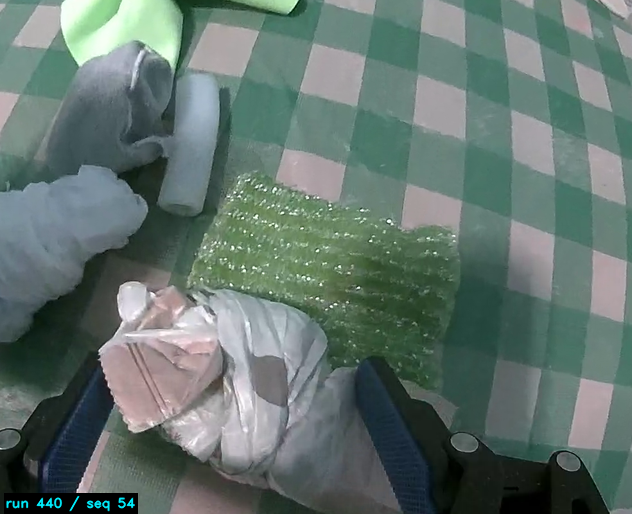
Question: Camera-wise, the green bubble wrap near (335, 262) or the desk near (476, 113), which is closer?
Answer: green bubble wrap

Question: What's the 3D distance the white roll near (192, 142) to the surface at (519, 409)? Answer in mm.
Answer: 192

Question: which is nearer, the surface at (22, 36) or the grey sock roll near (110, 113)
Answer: grey sock roll near (110, 113)

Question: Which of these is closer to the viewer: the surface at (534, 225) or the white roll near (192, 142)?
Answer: white roll near (192, 142)

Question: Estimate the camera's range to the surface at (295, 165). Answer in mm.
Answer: 176

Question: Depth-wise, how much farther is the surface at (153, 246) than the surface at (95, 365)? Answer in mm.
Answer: 61

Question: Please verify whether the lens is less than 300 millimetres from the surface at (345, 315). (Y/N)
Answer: Y

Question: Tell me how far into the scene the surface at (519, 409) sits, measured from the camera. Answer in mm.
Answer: 162

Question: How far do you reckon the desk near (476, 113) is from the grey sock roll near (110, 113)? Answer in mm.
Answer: 182

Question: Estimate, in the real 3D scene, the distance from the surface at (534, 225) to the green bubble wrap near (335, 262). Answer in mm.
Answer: 115

